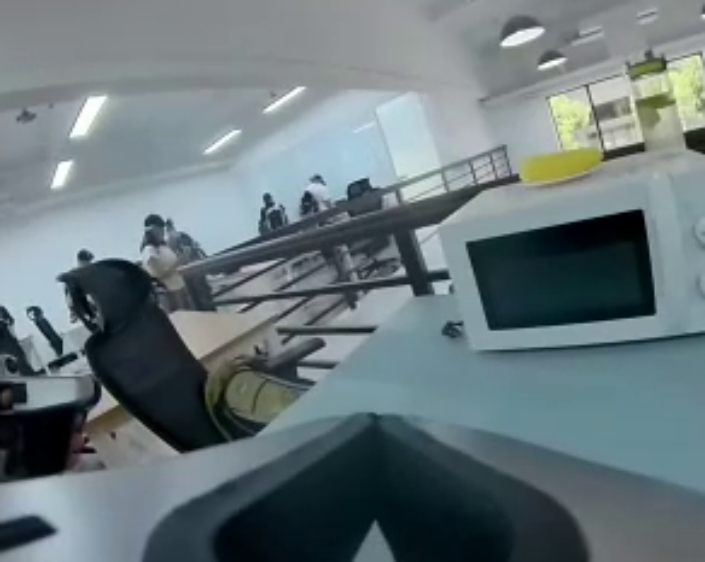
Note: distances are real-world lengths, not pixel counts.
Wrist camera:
The estimated distance from pixel (x=225, y=184) to pixel (x=182, y=49) is 14.6 feet.
The distance between the lens and pixel (x=182, y=49) is 6.6 feet.
Pixel (x=225, y=184) has a depth from the camera of 20.7 feet.
